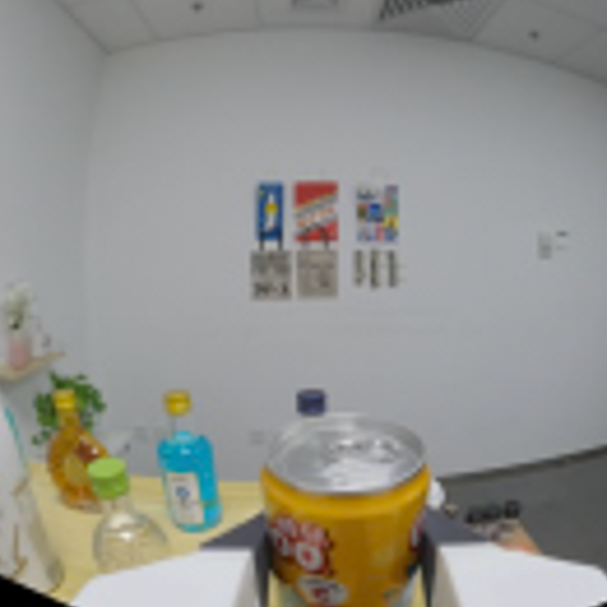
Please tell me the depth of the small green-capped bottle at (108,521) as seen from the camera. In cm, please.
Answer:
about 14.4 centimetres
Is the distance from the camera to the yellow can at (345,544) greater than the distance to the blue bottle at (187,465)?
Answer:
no
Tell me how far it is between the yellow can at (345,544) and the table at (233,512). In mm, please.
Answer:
about 219 millimetres
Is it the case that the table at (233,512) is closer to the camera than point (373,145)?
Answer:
yes
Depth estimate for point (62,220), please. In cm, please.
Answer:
about 167.8 centimetres
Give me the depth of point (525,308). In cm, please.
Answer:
about 196.0 centimetres
